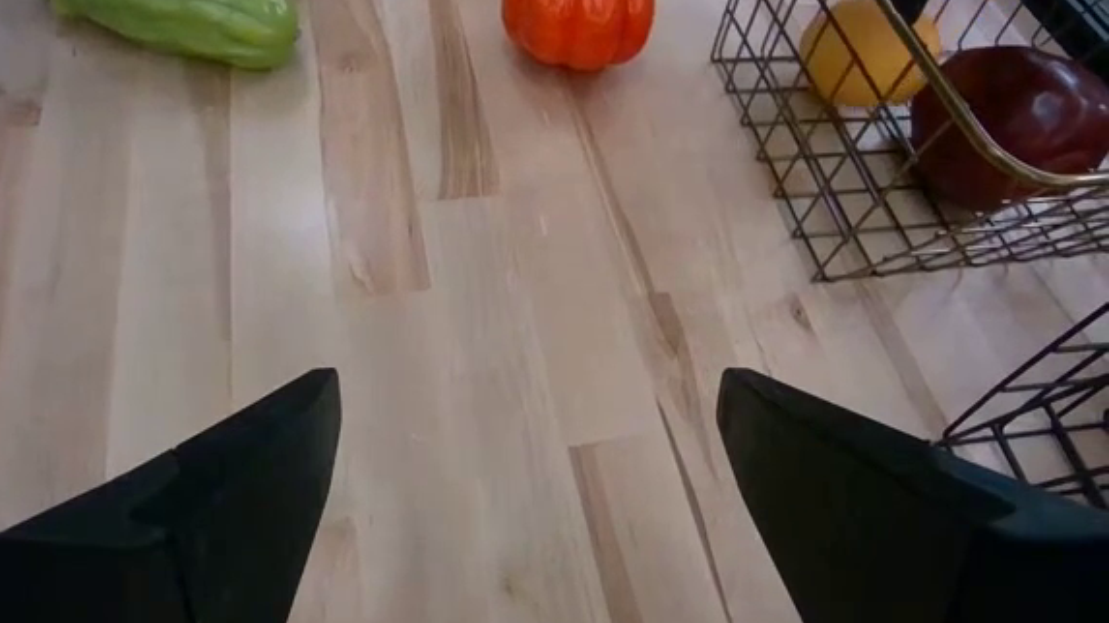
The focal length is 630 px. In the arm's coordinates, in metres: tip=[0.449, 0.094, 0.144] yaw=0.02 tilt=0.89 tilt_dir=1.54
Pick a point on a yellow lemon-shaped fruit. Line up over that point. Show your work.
Yellow lemon-shaped fruit: at (879, 47)
Spot straight below the gripper: (491, 545)
Error right in the picture ≈ 0.178 m
Error up in the picture ≈ 0.210 m
Picture right, in the arm's axes = (cos(yaw), sin(yaw)) = (cos(0.02), sin(0.02)) = (1.000, 0.020)
Picture up, in the arm's axes = (-sin(yaw), cos(yaw)) = (-0.020, 1.000)
Move = error right * picture right + error up * picture up = 0.178 * (1.000, 0.020) + 0.210 * (-0.020, 1.000) = (0.174, 0.214) m
New position = tip + move = (0.449, 0.094) + (0.174, 0.214) = (0.623, 0.308) m
Length of the move = sqrt(0.174^2 + 0.214^2) = 0.276 m
Lined up before the move (within 0.02 m)? 0.276 >= 0.02, so no
